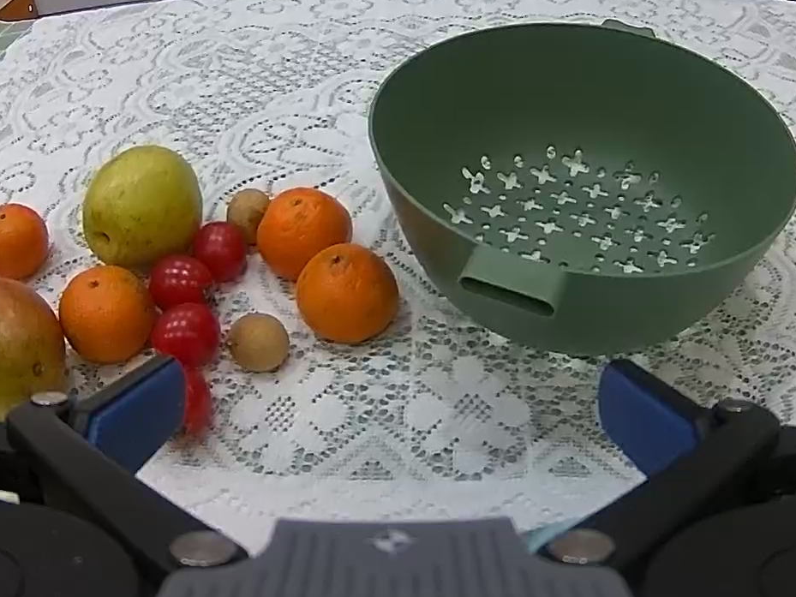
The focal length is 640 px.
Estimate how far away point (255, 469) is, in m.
0.236
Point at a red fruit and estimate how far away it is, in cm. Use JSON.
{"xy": [220, 242], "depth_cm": 31.1}
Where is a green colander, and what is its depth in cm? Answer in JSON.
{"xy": [586, 185], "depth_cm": 35.7}
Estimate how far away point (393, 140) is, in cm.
30.6
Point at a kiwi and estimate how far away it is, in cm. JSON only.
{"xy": [258, 339], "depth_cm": 26.3}
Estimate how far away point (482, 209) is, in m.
0.348
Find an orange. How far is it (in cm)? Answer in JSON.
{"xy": [349, 293], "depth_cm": 26.6}
